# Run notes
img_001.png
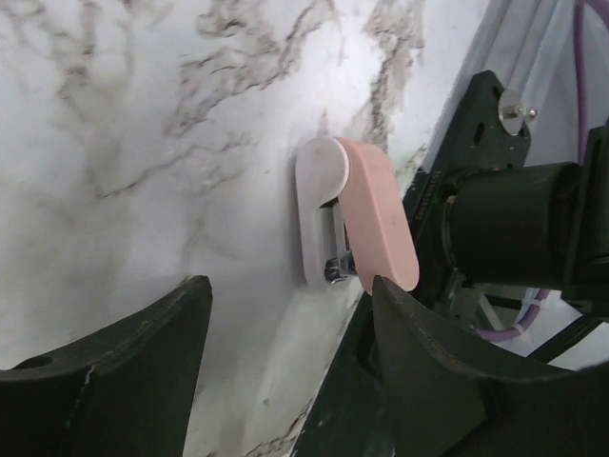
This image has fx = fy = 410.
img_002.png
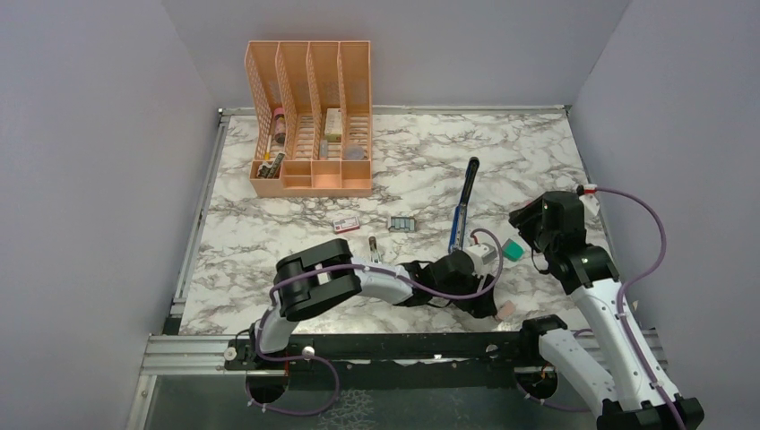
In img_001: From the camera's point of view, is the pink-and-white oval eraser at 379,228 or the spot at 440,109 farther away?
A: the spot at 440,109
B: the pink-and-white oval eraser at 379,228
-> A
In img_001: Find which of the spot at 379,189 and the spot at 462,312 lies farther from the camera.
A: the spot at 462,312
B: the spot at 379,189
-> A
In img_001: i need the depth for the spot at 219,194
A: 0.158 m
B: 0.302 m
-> A
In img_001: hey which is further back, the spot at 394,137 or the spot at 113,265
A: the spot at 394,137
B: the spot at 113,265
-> A
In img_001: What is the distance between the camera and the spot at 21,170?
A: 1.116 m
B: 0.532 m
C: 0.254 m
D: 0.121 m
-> D
